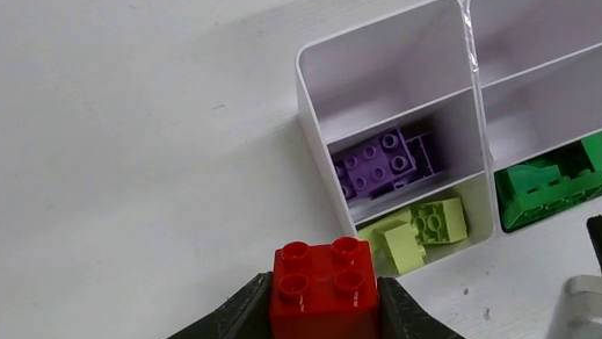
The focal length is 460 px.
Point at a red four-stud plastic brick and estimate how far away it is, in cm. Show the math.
Position in the image: (325, 296)
Opposite edges: (271, 302), (376, 292)
Apparent size = sqrt((376 - 271)**2 + (302 - 292)**2) = 105 px
Actual size ~ 3.1 cm
Depth = focal length * actual size / apparent size = 460 * 3.1 / 105 = 13.6 cm
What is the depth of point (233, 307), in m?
0.11
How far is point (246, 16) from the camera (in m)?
0.35
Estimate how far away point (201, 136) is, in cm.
35.6
